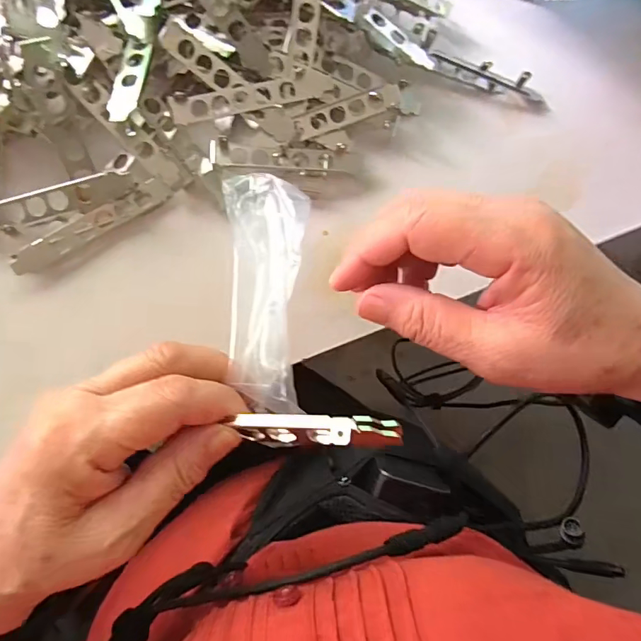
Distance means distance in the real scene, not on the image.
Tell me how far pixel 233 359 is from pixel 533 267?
13.8 cm

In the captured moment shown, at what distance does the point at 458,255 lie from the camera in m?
0.18

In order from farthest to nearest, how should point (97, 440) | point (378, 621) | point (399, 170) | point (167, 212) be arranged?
point (399, 170) > point (167, 212) > point (378, 621) > point (97, 440)

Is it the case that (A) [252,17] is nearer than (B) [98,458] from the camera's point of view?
No

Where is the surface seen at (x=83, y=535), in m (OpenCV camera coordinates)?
(-0.094, 0.085, 0.176)

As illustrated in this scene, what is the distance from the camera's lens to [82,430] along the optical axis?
0.17 metres

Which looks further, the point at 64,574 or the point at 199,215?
the point at 199,215

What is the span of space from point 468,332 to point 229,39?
0.880 ft

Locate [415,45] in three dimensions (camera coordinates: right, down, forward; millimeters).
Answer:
(73, -212, 339)

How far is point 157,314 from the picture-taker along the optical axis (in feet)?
1.10

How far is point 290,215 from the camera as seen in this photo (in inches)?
10.96

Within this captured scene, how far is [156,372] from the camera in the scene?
0.639ft

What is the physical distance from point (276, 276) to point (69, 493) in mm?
148

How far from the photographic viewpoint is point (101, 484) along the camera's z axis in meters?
0.18

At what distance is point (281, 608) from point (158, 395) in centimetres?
11.3

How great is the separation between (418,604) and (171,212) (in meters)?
0.29

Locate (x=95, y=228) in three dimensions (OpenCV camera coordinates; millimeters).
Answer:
(-163, -67, 313)

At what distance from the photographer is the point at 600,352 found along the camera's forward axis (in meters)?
0.18

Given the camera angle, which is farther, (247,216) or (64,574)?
(247,216)

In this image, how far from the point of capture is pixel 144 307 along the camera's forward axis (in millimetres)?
331

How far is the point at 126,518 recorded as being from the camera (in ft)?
0.60

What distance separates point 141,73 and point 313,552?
0.33 metres

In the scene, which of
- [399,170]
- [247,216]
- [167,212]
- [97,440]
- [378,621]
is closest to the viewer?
[97,440]
